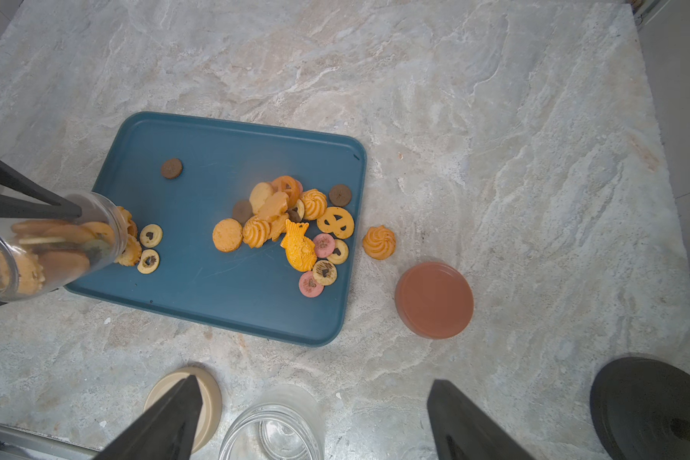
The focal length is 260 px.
### Left or right of the gripper: the brown cookie located at (172, 165)?
Left for the brown cookie located at (172, 165).

### Report the brown cookie located at (172, 165)'s offset above or below the gripper's aim line in the tool frame. [cm]
1.5 cm up relative to the gripper axis.

### Robot, is the reddish-brown lid located at (433, 289) under 51 cm from your finger tips?
yes

### Is the blue tray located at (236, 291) on the gripper's right or left side?
My answer: left.

### Determine if the end effector, advanced 20 cm along its pointing direction, would still be short of the brown cookie located at (172, 165).
yes

### Is the yellow fish-shaped cookie located at (298, 245) less than 9 cm away from the gripper tips or not?
no

